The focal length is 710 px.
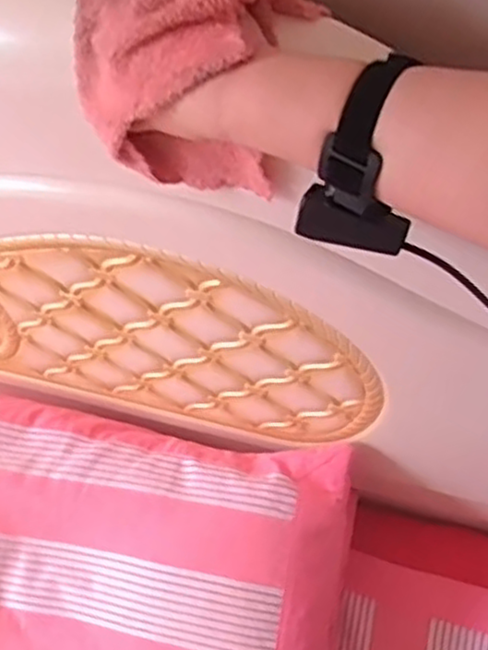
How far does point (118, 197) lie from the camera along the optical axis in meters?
0.603

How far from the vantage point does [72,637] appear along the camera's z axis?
761 mm

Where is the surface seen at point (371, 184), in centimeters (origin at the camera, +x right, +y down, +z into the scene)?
(7.3, -7.7, 42.3)

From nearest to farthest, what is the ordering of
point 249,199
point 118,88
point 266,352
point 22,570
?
point 118,88, point 249,199, point 266,352, point 22,570

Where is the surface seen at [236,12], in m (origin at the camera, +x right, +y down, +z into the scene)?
(-0.004, -0.180, 0.459)

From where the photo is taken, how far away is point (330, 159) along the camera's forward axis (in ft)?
1.385

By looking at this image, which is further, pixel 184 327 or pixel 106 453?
pixel 106 453

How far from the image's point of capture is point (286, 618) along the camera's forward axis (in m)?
0.716

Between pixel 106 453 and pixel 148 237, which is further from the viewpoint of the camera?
pixel 106 453

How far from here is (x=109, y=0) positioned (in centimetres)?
47.9

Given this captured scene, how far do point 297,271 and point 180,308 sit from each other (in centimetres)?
14.5

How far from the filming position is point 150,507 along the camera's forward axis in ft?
2.563

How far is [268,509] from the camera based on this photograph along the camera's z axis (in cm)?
75.4

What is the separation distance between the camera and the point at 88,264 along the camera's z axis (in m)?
0.684

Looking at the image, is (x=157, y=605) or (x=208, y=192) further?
(x=157, y=605)

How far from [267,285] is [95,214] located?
0.156m

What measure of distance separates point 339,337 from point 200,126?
264mm

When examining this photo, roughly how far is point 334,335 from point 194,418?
291 millimetres

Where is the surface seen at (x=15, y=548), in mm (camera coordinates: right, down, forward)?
(-267, 262, 805)

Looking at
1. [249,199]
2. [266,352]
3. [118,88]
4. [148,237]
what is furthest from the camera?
[266,352]

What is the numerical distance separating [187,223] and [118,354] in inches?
10.26

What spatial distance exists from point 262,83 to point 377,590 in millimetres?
669

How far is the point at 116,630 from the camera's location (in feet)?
2.465
